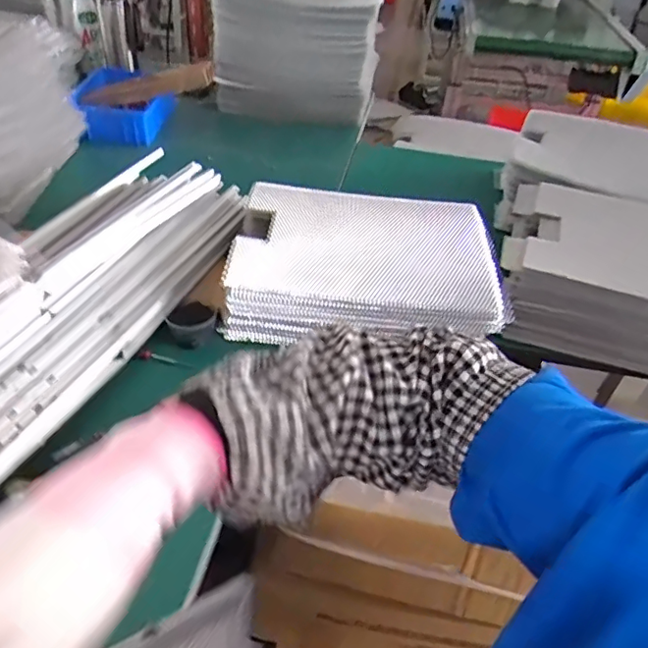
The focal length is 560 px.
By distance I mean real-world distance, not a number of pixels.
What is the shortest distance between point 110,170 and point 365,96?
22.06 inches

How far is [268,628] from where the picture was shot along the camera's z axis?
88.2 centimetres

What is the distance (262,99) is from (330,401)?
1053mm

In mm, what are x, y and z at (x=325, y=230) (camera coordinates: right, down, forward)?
(2, -138, 828)

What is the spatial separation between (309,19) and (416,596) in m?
0.946

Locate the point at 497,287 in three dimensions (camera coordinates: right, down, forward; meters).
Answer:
(0.215, -0.046, 0.697)

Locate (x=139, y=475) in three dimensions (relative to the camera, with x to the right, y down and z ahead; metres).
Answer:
(-0.079, 0.065, 0.242)

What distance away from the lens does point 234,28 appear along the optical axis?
43.34 inches

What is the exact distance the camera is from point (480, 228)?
0.784m

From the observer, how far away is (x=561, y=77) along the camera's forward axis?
1768 mm

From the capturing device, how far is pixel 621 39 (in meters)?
1.458

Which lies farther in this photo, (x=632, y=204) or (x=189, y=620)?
(x=632, y=204)

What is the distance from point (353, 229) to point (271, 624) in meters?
0.622

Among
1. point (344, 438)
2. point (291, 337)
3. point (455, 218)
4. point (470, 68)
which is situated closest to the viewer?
point (344, 438)

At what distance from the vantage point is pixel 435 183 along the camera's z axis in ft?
3.917

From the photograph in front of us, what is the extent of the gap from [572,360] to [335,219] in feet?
1.271

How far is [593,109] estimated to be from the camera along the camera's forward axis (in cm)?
179.1

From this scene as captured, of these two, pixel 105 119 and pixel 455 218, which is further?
pixel 105 119

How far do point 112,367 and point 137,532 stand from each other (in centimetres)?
45.4

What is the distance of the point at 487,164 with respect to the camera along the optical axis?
1.109 metres

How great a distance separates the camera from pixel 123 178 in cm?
91.1

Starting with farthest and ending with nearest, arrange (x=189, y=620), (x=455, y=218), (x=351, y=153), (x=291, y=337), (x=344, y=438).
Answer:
(x=351, y=153)
(x=455, y=218)
(x=291, y=337)
(x=344, y=438)
(x=189, y=620)
